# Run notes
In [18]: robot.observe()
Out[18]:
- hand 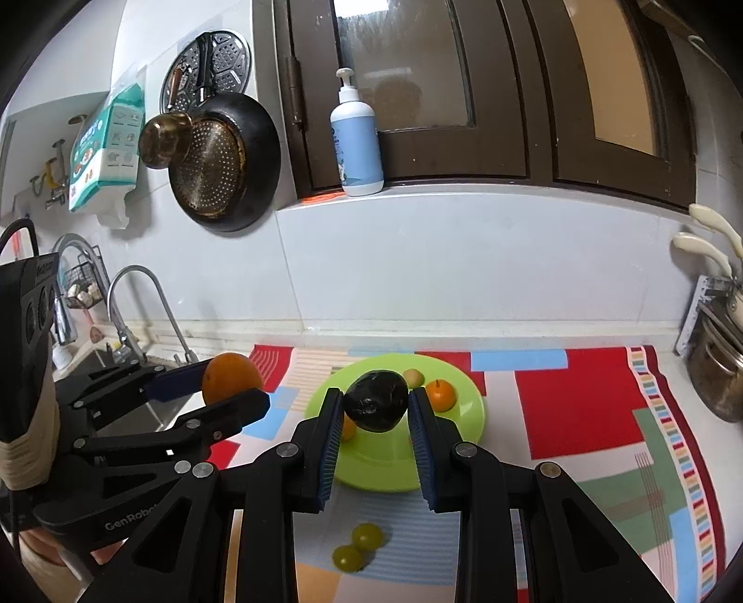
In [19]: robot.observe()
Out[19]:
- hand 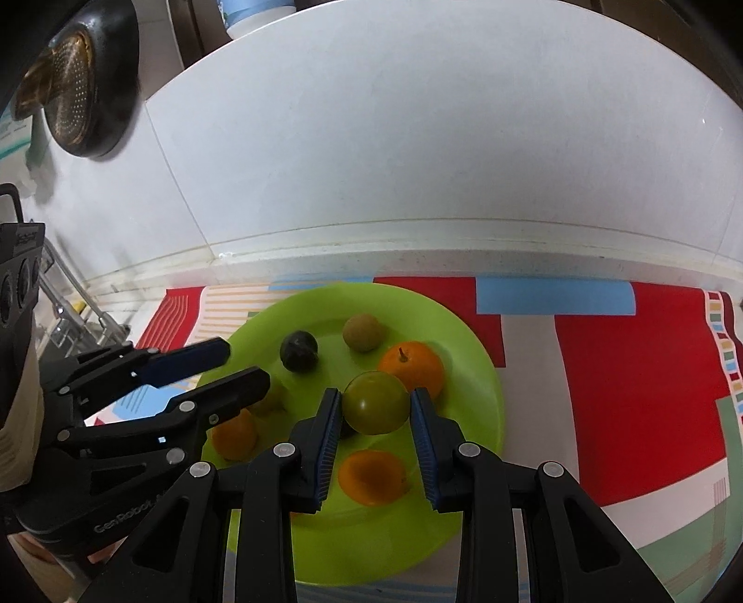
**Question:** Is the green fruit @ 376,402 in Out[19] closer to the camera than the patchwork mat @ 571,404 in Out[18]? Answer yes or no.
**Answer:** Yes.

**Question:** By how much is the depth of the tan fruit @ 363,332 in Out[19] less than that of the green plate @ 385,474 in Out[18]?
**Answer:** 6.7 centimeters.

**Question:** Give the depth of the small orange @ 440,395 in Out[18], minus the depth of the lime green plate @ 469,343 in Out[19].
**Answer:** 14.6 centimeters.

